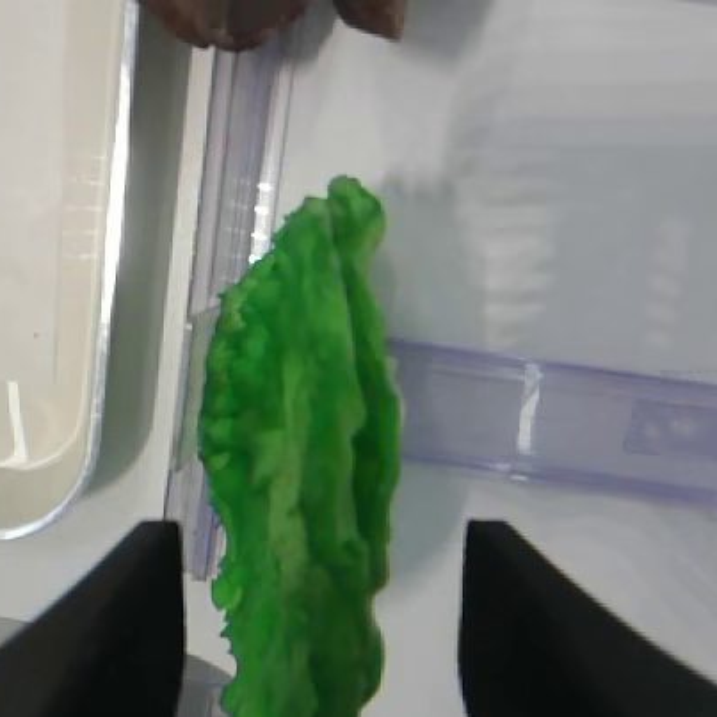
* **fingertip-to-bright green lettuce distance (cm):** 4
